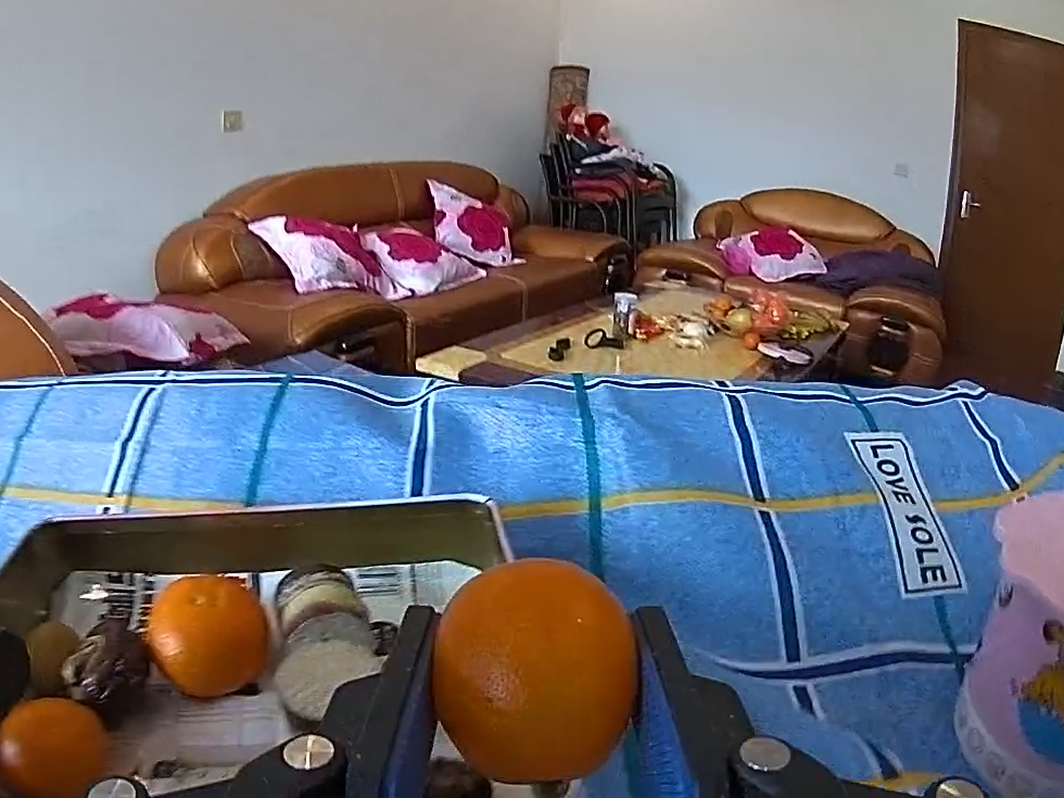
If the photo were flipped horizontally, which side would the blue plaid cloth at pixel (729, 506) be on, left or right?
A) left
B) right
A

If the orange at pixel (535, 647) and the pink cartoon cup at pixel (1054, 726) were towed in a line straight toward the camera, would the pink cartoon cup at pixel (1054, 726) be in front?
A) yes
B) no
B

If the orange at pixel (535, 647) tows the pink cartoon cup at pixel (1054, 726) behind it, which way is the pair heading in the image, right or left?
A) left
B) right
A

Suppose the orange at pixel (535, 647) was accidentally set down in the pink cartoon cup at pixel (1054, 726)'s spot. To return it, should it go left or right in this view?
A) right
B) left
B

